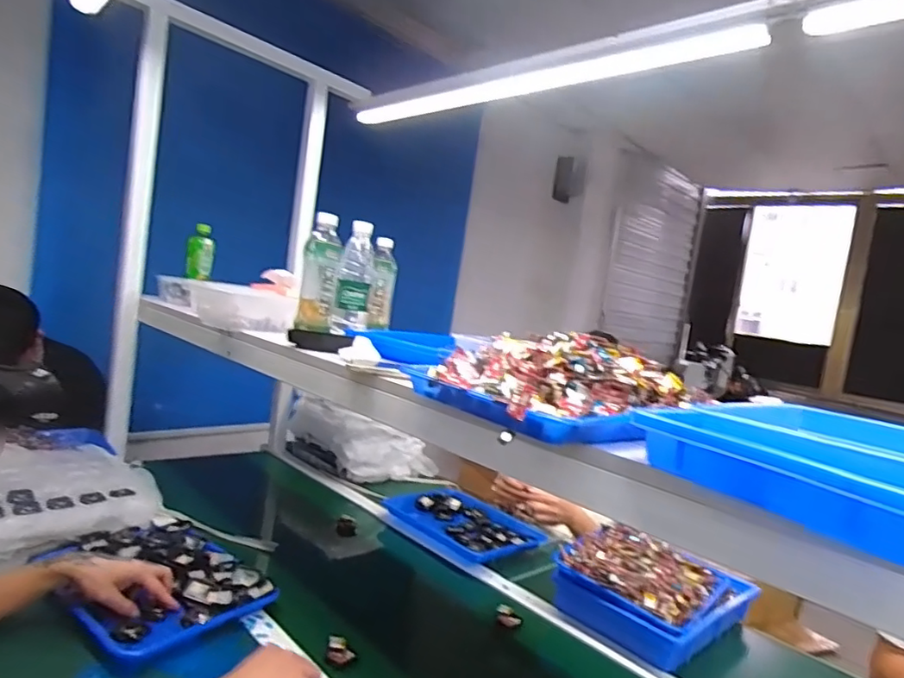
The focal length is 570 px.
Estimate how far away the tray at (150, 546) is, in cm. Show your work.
Edges: (94, 646), (257, 569)
Physical size ≈ 30.1 cm
Size in pixels = √((257 - 94)² + (646 - 569)²) = 180 px
Depth = focal length × physical size / size in pixels = 570 × 30.1 / 180 = 95.3 cm
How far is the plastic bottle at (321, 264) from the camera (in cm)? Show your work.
Edges: (329, 213), (309, 330)
Physical size ≈ 20.6 cm
Size in pixels = √((329 - 309)² + (330 - 213)²) = 119 px
Depth = focal length × physical size / size in pixels = 570 × 20.6 / 119 = 98.7 cm
